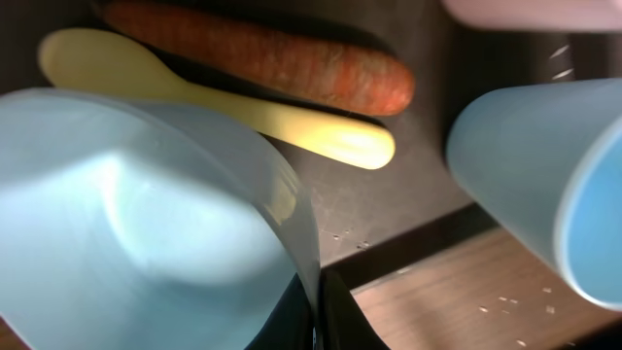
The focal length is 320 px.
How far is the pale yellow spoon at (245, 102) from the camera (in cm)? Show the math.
Actual size ≈ 15.8 cm
Edge pixels: (39, 47), (394, 142)
Size in the image = √((394 − 39)² + (142 − 47)²) = 367 px
Distance from the camera = focal length × actual size ÷ size in the image = 320 × 15.8 ÷ 367 = 13.8 cm
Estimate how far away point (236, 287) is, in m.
0.14
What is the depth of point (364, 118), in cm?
15.6
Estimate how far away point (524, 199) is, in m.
0.10
